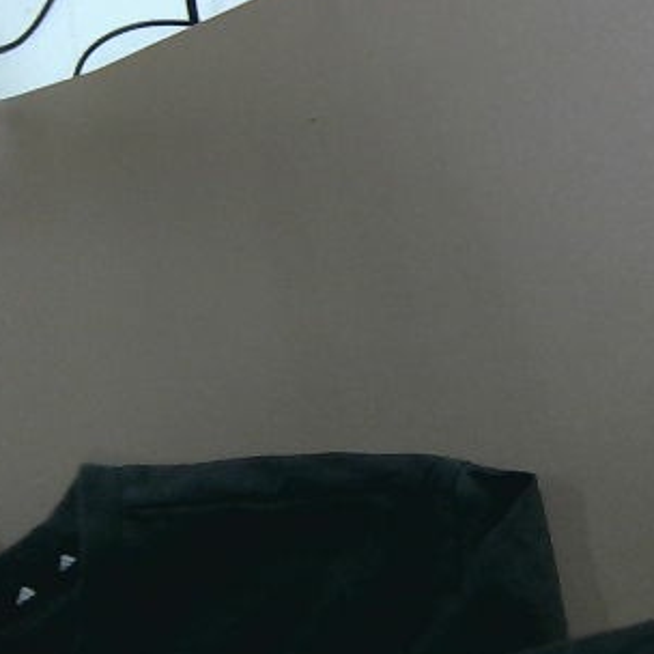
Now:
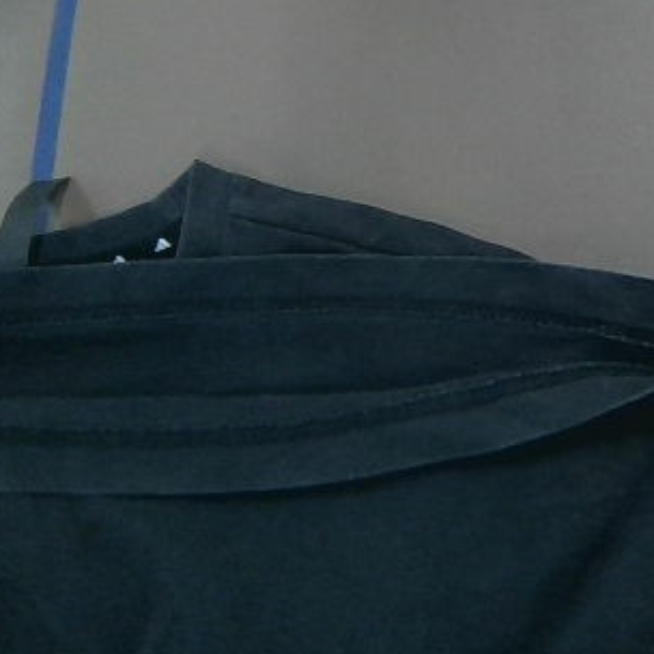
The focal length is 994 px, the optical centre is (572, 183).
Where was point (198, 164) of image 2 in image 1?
[86, 468]
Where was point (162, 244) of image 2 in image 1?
[66, 560]
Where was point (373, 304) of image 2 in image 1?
[290, 549]
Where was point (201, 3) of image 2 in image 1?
[64, 301]
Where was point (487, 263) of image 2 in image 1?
[392, 472]
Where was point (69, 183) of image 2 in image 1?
out of view
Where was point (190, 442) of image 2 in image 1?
out of view
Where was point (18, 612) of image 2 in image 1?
out of view
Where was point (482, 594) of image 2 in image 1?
out of view
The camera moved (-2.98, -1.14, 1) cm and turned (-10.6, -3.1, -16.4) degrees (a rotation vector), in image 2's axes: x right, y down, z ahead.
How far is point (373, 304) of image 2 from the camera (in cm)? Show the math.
Same point in image 1: (290, 549)
Lens distortion: small
Without the rotation = (290, 549) rotated by (10.6, 3.1, 16.4) degrees = (296, 270)
Disparity in x = 296 − 373 = -77 px
Pixels from centre = 296 − 572 = -276 px
Depth = (focal length × move right − pixels from centre × move ahead) / disparity = (994 × (-2.98) − (-276) × 1) / (-77) = (-2962.12 − (-276)) / (-77) = -2686.12 / (-77) = 34.9 cm
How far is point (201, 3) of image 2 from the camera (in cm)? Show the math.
Same point in image 1: (64, 301)
Lens distortion: small
Without the rotation = (64, 301) rotated by (10.6, 3.1, 16.4) degrees = (139, -20)
Disparity in x = 139 − 201 = -62 px
Pixels from centre = 139 − 572 = -433 px
Depth = (focal length × move right − pixels from centre × move ahead) / disparity = (994 × (-2.98) − (-433) × 1) / (-62) = (-2962.12 − (-433)) / (-62) = -2529.12 / (-62) = 40.8 cm
